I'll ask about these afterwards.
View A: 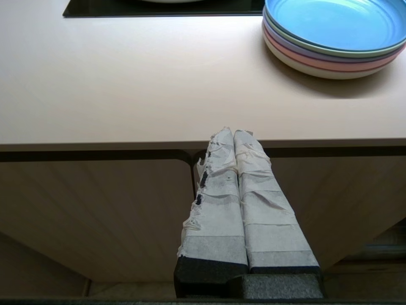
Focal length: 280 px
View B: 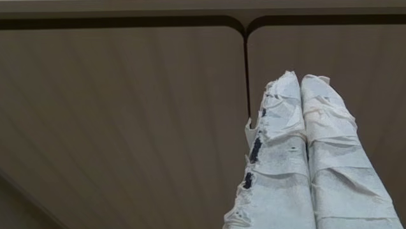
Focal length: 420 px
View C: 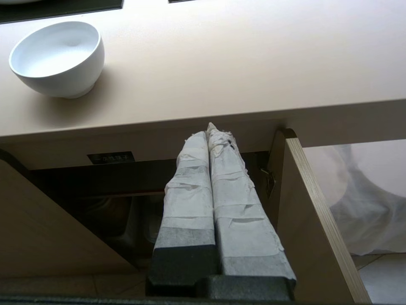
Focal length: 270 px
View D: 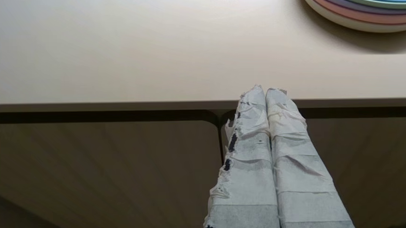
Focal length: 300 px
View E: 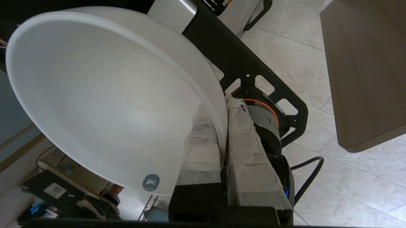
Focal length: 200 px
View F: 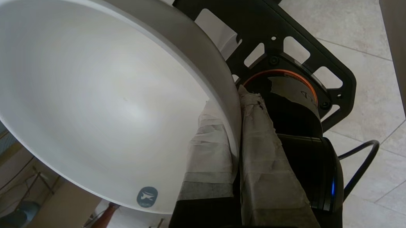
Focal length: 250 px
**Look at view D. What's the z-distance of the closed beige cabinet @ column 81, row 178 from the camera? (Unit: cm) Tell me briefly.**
That's 50.3 cm.

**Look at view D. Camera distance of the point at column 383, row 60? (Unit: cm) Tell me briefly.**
33.4 cm, roughly.

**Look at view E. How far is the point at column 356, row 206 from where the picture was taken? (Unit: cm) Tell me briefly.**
Maybe 156.1 cm.

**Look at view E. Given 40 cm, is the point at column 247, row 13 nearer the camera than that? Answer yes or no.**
no

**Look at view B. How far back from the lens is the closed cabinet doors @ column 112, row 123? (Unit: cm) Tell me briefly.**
58.0 cm.

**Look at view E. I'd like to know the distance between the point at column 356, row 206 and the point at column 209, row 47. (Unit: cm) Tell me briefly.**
Close to 191.2 cm.

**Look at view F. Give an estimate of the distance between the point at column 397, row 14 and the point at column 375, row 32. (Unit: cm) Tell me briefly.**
Straight line: 21.0 cm.

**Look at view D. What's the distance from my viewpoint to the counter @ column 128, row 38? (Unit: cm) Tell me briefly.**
Its depth is about 39.3 cm.

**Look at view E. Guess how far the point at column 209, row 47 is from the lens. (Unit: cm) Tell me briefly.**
27.8 cm from the camera.

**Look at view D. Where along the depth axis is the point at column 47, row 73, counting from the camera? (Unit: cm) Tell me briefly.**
Depth: 37.1 cm.

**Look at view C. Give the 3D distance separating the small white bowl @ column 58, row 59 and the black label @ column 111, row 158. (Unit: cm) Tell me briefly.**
Somewhere around 16.1 cm.

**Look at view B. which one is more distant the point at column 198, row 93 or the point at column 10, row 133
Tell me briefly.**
The point at column 10, row 133, it's more distant.

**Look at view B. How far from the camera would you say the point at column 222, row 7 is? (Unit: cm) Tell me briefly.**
Roughly 39.8 cm from the viewpoint.

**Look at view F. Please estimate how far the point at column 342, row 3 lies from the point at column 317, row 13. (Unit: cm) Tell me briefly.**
The distance is about 6.4 cm.

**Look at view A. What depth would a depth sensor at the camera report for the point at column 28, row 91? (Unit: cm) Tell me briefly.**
Estimated at 37.8 cm.

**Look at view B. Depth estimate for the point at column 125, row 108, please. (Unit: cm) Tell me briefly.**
It's roughly 54.8 cm from the lens.

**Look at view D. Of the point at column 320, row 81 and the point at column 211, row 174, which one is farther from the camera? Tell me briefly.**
Farther: the point at column 211, row 174

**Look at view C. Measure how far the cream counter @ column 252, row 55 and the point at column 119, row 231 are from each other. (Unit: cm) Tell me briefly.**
Around 73.6 cm, point to point.

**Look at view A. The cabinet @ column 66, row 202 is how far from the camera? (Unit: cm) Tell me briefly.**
45.2 cm, roughly.

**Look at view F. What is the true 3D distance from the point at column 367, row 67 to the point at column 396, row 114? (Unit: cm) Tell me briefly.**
About 20.2 cm.

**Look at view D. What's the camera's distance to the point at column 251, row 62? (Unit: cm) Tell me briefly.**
The camera is 35.0 cm from the point at column 251, row 62.

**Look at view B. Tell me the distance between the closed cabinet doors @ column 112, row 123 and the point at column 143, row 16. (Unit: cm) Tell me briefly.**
It comes to 19.5 cm.

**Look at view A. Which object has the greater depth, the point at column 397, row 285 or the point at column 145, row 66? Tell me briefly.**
The point at column 397, row 285 is farther.

